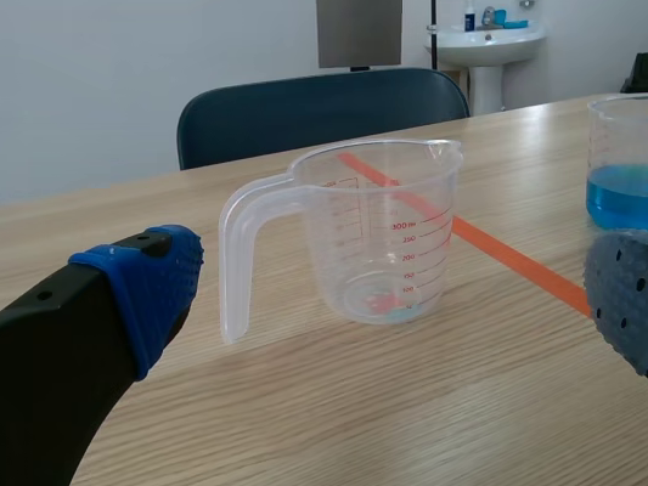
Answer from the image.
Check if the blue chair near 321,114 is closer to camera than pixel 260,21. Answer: yes
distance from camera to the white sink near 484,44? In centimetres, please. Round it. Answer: Roughly 201 centimetres from the viewpoint.
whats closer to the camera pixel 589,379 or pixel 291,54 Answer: pixel 589,379
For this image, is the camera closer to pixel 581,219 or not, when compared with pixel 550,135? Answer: yes
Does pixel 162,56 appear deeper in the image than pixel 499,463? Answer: yes
